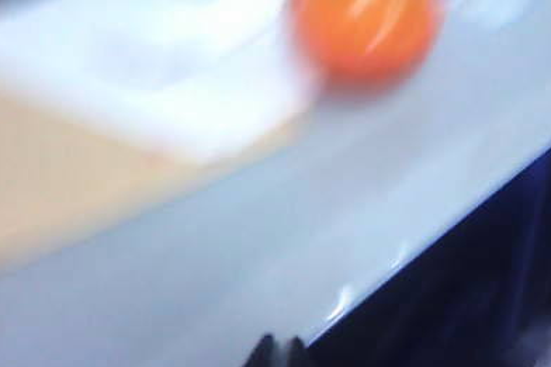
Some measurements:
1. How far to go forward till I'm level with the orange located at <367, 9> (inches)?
7.6 in
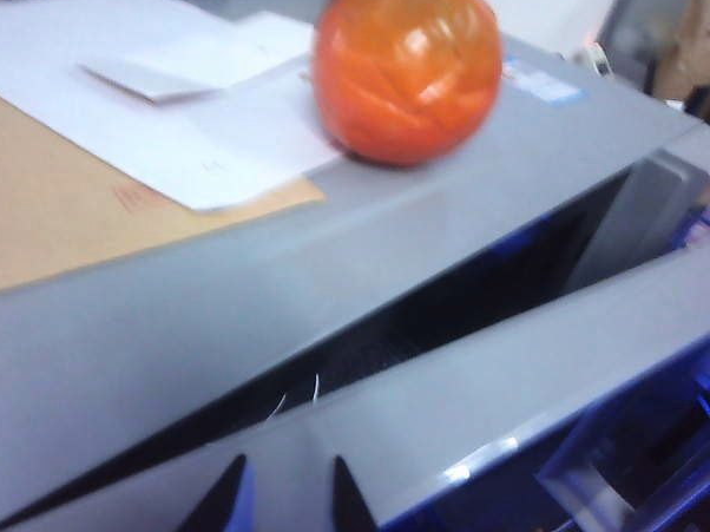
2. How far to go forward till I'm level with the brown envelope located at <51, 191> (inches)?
3.7 in
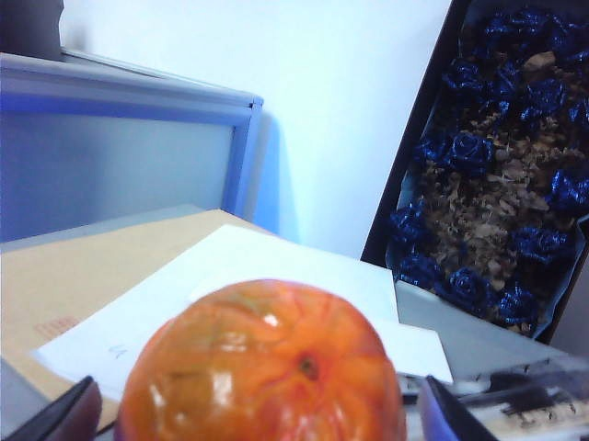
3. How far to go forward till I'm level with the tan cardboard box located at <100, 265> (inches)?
5.5 in
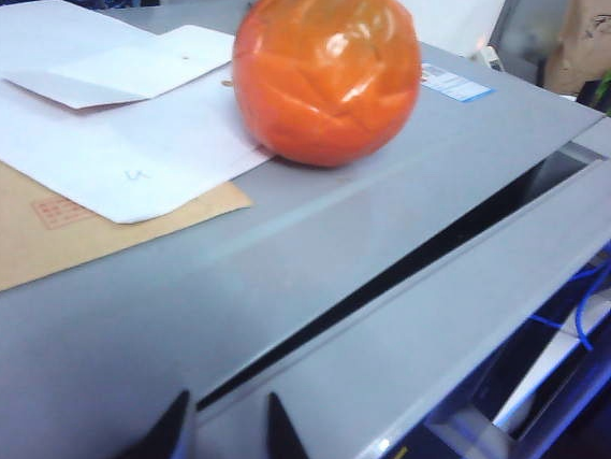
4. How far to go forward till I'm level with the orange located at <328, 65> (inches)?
4.1 in
